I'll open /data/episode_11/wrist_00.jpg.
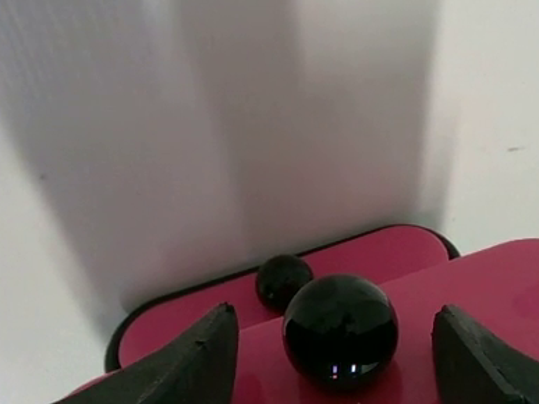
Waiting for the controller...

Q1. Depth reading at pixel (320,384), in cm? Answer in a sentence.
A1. In this image, the depth of pixel (320,384) is roughly 13.2 cm.

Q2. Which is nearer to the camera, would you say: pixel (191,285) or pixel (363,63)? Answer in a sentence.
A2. Of pixel (191,285) and pixel (363,63), the shallower in depth is pixel (363,63).

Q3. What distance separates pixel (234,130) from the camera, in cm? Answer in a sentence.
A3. The estimated depth of pixel (234,130) from the camera is 25.1 cm.

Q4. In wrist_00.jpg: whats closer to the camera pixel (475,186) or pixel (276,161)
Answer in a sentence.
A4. Between pixel (475,186) and pixel (276,161), the lens is nearest to pixel (276,161).

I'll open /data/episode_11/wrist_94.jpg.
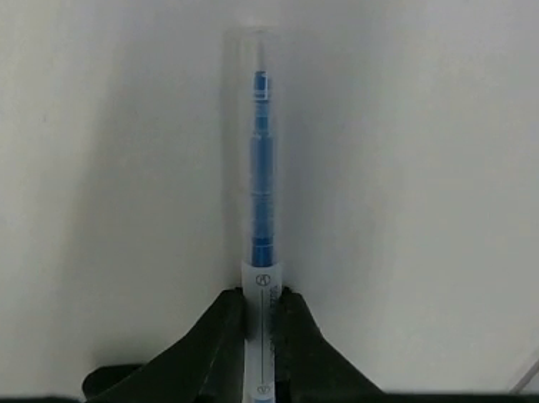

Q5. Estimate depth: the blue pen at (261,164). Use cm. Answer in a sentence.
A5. The depth of the blue pen at (261,164) is 12.7 cm.

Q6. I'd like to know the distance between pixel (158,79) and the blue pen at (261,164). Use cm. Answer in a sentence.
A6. In the real scene, pixel (158,79) and the blue pen at (261,164) are separated by 2.9 cm, point to point.

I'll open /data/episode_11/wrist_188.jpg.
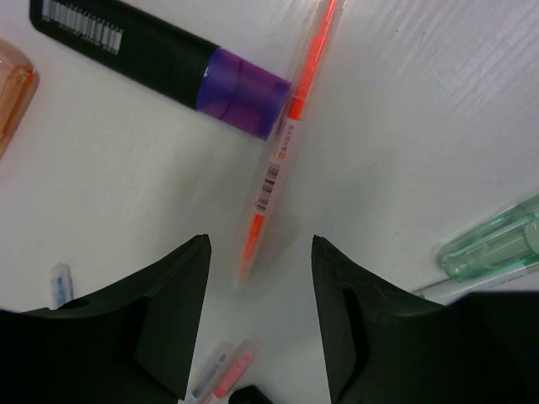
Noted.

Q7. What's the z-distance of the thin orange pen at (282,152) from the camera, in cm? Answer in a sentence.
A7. From the viewpoint of this photo, the thin orange pen at (282,152) is 15.2 cm away.

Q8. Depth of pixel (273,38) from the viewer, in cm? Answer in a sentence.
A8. The image puts pixel (273,38) at a depth of 13.2 cm.

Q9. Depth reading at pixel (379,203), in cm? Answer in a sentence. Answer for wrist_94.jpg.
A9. Looking through the camera, pixel (379,203) is about 13.3 cm away.

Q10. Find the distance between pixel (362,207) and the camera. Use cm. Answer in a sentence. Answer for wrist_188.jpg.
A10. Pixel (362,207) is at a depth of 16.1 cm.

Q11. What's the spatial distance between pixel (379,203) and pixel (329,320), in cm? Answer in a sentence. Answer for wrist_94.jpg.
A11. The distance from pixel (379,203) to pixel (329,320) is 3.9 cm.

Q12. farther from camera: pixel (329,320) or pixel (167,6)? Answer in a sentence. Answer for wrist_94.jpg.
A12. As for pixel (329,320) and pixel (167,6), the farther away is pixel (329,320).

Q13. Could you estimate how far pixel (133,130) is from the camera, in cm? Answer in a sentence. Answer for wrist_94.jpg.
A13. The depth of pixel (133,130) is 12.5 cm.

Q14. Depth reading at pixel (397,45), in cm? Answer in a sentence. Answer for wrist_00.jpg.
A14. By my estimate, pixel (397,45) is 24.3 cm from the camera.

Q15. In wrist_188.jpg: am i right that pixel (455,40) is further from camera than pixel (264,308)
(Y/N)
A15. N

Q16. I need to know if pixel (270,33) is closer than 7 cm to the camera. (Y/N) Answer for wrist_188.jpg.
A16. N

